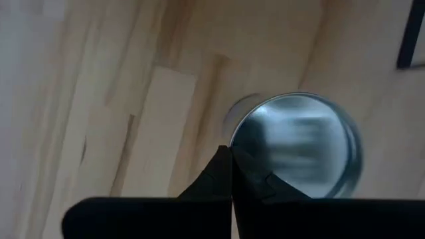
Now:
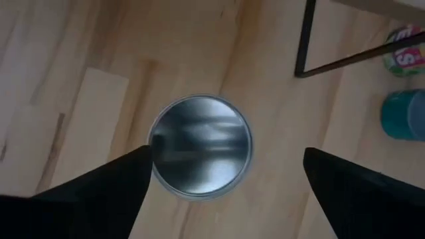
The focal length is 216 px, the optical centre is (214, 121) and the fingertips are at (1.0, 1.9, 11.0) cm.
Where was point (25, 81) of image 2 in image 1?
[99, 81]
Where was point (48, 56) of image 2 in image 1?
[118, 54]
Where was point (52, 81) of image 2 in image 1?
[123, 80]
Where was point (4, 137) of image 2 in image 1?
[84, 136]
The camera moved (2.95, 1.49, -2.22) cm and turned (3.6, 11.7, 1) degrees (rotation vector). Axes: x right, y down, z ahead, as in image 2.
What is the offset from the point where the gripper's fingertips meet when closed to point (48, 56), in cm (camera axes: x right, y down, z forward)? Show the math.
Same point in image 1: (118, 54)
Lens distortion: small, but the parallax is too slight for a reliable depth
Estimated depth ≈ 20.7 cm
Right of the camera ≈ -16.2 cm
Down from the camera ≈ -6.4 cm
From the fingertips = (right, down, depth) - fingertips = (-16.2, -6.4, 20.7) - (1.0, 1.9, 11.0) = (-17.2, -8.3, 9.7) cm
Would the fingertips close on that exact spot? no
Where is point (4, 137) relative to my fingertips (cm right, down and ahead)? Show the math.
Same point in image 1: (84, 136)
Lens distortion: small
Without the rotation = (84, 136) rotated by (-3.6, -11.7, -1) degrees = (14, 157)
Parallax in y = 157 - 137 = 20 px
Pixels from centre = 157 - 121 = 36 px
Depth = (focal length * move down - pixels from centre * move ahead) / parallax = (216 * 1.49 - 36 * (-2.22)) / 20 = (321.84 - (-79.92)) / 20 = 401.76 / 20 = 20.1 cm
Right of the camera ≈ -19.8 cm
Down from the camera ≈ 1.5 cm
From the fingertips = (right, down, depth) - fingertips = (-19.8, 1.5, 20.1) - (1.0, 1.9, 11.0) = (-20.8, -0.4, 9.1) cm
Would the fingertips close on that exact spot? no
